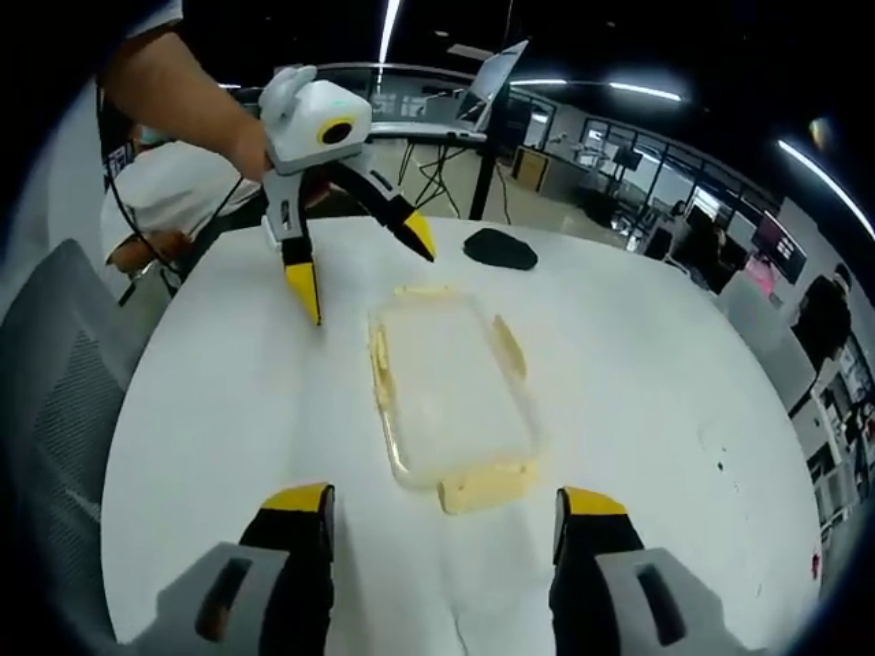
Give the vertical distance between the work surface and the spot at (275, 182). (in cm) Approximately 11.9 cm
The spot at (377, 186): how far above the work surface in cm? Approximately 10.7 cm
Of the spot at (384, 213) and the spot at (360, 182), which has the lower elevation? The spot at (384, 213)
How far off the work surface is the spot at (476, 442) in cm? Approximately 0.0 cm
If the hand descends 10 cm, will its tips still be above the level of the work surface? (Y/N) N
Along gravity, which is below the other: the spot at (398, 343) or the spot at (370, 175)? The spot at (398, 343)
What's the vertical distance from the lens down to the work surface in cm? Approximately 17.4 cm
